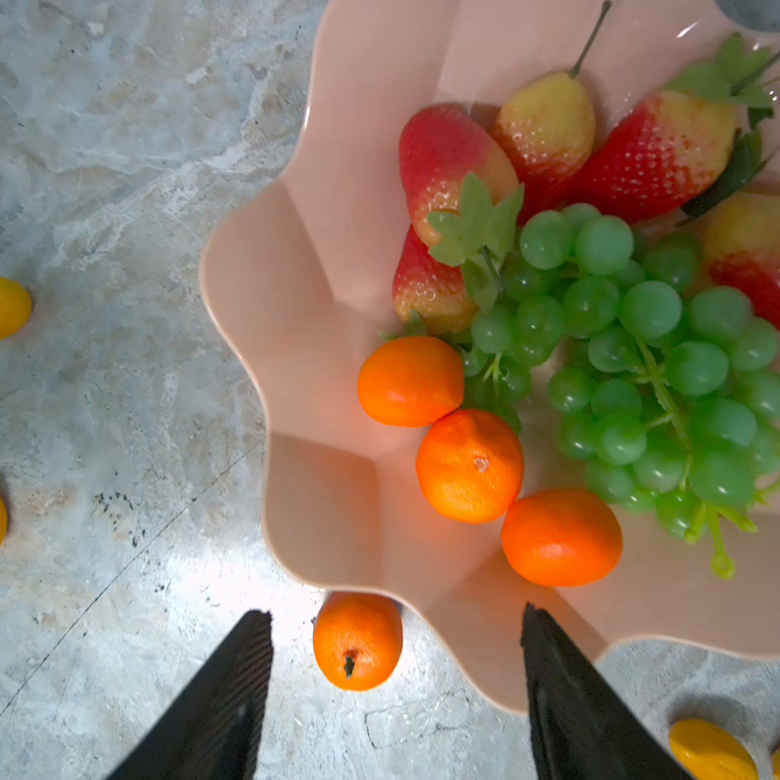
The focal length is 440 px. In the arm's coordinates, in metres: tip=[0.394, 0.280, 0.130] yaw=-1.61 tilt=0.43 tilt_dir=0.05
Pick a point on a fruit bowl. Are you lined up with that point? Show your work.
Fruit bowl: pixel (312, 283)
Going straight down, the gripper lands at: (396, 505)
Error right in the picture ≈ -0.033 m
Error up in the picture ≈ 0.085 m
Picture right, in the arm's axes = (cos(yaw), sin(yaw)) = (cos(-1.61), sin(-1.61)) = (-0.039, -0.999)
Picture up, in the arm's axes = (-sin(yaw), cos(yaw)) = (0.999, -0.039)
Move = error right × picture right + error up × picture up = -0.033 × (-0.039, -0.999) + 0.085 × (0.999, -0.039) = (0.086, 0.030) m
Goal = tip + move = (0.394, 0.280) + (0.086, 0.030) = (0.480, 0.310) m
Distance to move = √(0.086² + 0.030²) = 0.091 m
Lined up (within 0.02 m)? 0.091 ≥ 0.02, so no
